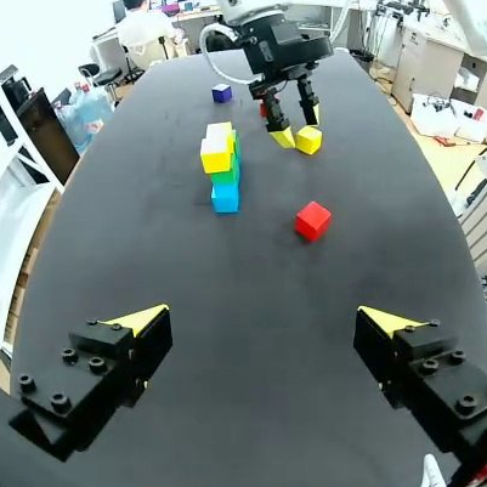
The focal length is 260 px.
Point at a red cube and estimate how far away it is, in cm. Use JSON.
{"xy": [313, 220], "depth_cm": 29.1}
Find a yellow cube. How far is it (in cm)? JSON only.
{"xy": [216, 157], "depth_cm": 28.1}
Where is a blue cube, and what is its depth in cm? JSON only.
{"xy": [221, 92], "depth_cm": 49.1}
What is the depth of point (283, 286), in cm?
27.5
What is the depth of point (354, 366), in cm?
21.6
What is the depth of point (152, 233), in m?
0.323
